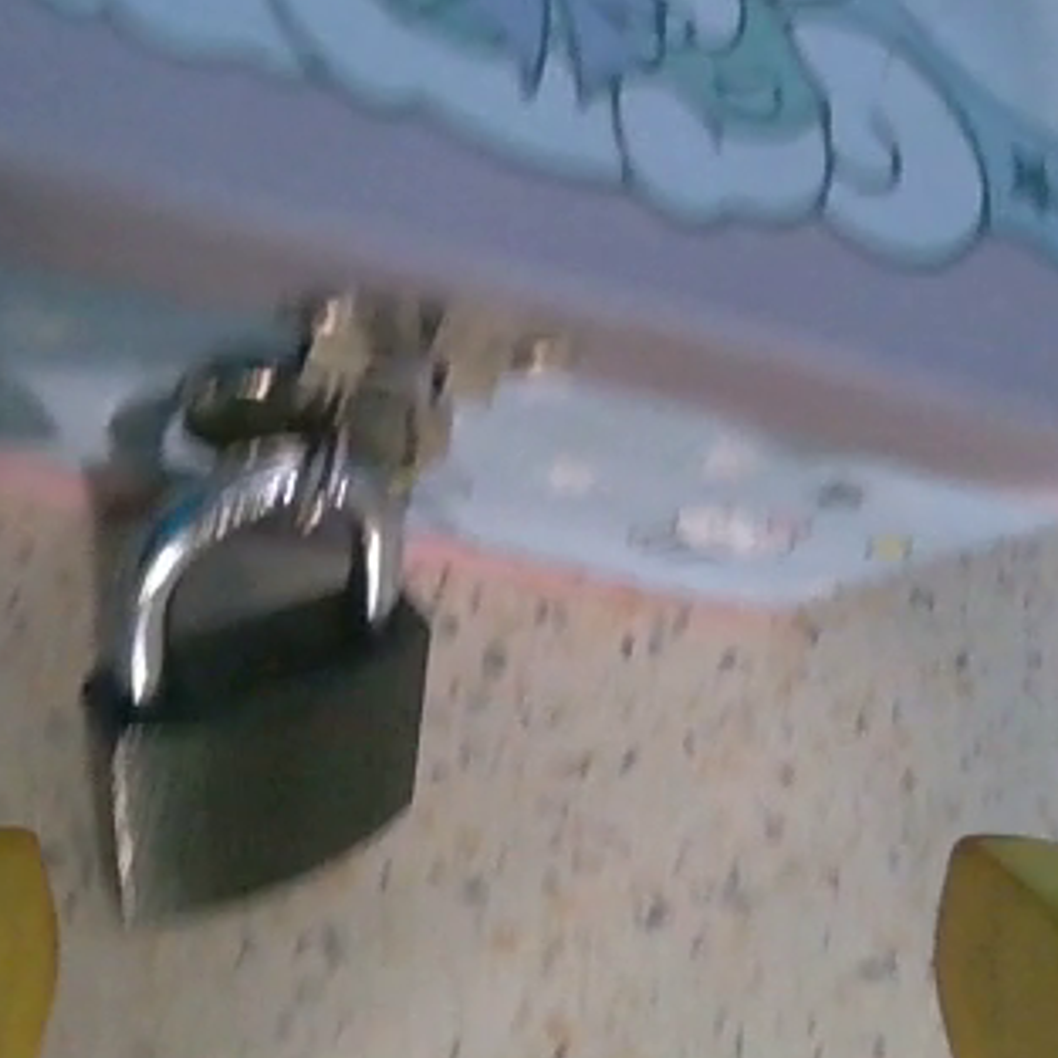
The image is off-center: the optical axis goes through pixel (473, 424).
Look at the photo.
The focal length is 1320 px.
**Question:** xyz of the padlock relative to the camera, in inches, axes x right, y up, z backward.
**Answer:** (-0.8, -1.1, -4.5)

**Question:** Write the position of the silver shackle relative to the camera as x, y, z, in inches, using the axes x right, y up, z backward.
**Answer:** (-0.6, -0.2, -4.1)

